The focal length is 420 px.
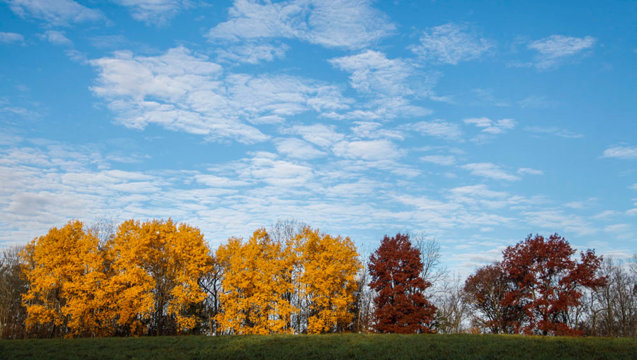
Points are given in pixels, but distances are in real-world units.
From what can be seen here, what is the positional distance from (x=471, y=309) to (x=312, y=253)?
73.9 ft

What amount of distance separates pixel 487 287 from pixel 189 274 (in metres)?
32.5

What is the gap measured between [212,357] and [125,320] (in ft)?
73.7

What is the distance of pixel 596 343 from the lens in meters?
22.0

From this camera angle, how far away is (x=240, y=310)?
3941cm

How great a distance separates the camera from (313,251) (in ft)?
137

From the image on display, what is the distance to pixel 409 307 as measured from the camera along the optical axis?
122 ft

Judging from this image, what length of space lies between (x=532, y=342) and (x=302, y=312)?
24095 millimetres

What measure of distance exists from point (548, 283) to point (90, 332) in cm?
4439

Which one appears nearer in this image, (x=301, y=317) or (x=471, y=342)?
(x=471, y=342)

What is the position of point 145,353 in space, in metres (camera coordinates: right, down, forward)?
(-9.36, 9.40, 22.58)

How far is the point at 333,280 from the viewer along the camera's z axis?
39.6m

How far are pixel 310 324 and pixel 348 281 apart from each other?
5476mm

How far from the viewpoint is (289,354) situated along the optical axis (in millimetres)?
21141

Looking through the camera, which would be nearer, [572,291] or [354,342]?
[354,342]

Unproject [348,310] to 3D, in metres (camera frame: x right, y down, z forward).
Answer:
(3.23, 13.88, 44.53)

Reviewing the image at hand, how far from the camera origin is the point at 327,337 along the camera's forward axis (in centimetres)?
2792

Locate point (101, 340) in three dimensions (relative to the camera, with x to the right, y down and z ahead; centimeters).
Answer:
(-1564, 1160, 3017)

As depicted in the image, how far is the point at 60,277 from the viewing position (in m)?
41.7

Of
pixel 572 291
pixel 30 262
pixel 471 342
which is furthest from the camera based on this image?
pixel 30 262

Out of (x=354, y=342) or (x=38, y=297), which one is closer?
(x=354, y=342)

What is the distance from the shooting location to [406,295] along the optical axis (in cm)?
3809

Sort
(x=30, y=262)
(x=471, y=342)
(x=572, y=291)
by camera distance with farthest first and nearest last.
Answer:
1. (x=30, y=262)
2. (x=572, y=291)
3. (x=471, y=342)
